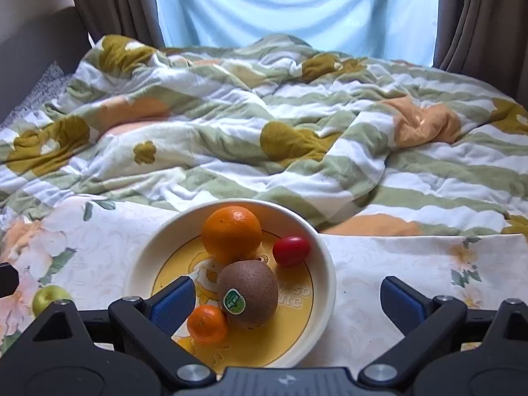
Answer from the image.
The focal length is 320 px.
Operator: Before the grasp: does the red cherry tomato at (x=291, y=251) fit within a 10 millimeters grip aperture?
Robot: No
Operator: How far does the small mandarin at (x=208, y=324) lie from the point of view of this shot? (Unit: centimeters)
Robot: Around 24.7 centimeters
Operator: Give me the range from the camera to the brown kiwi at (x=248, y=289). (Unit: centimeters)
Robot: Around 25.4 centimeters
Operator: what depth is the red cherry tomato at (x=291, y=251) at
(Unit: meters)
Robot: Around 0.295 meters
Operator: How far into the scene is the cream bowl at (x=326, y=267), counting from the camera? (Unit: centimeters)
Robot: Around 27.6 centimeters
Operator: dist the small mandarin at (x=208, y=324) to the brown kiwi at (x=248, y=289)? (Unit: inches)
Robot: Around 1.8 inches
